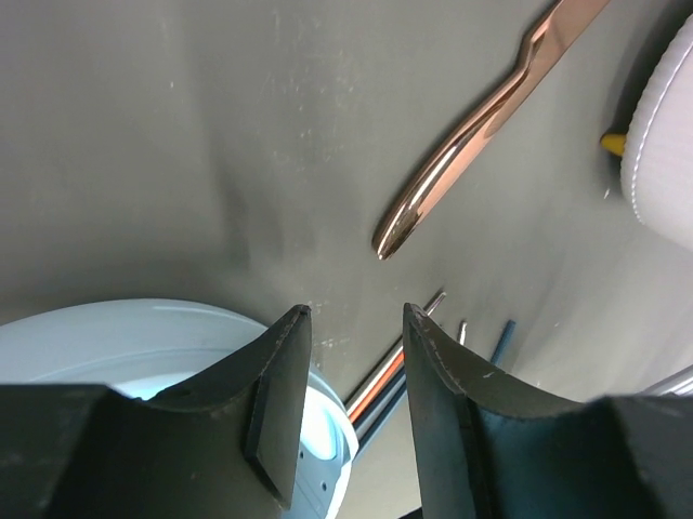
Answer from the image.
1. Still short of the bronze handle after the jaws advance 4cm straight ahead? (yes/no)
Yes.
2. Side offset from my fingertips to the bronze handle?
Right by 8.0cm.
